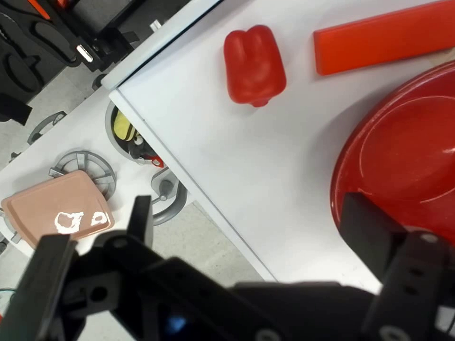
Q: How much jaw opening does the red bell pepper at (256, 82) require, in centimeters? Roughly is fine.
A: A grasp on the red bell pepper at (256, 82) requires a jaw opening of about 4 centimeters.
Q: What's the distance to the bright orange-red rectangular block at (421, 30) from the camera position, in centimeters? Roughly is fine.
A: The bright orange-red rectangular block at (421, 30) sits 22 centimeters from the camera.
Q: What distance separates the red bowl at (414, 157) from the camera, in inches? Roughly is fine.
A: Relative to the camera, the red bowl at (414, 157) sits at a depth of 10 inches.
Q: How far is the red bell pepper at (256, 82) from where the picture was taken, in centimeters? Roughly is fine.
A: The red bell pepper at (256, 82) lies at roughly 22 centimeters from the camera.
